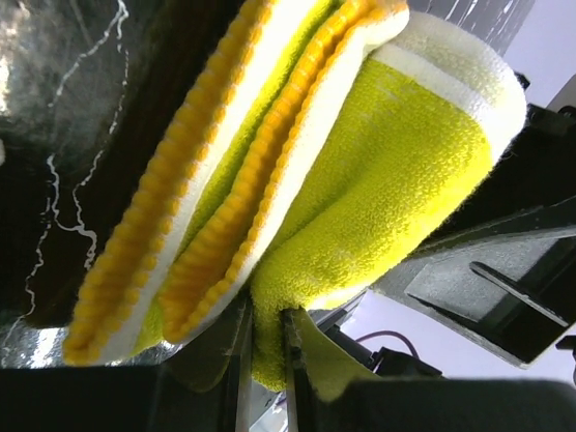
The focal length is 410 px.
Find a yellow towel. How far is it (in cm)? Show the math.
Position in the image: (432, 113)
Edges: (255, 306), (489, 48)
Size in the image = √((489 - 255)² + (306 - 48)²) = 348 px
Real size ≈ 10.0 cm
Distance = focal length · real size / size in the image = 410 · 10.0 / 348 = 11.8 cm
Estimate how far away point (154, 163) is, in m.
0.092
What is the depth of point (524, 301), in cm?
15.5
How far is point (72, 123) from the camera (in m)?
0.072
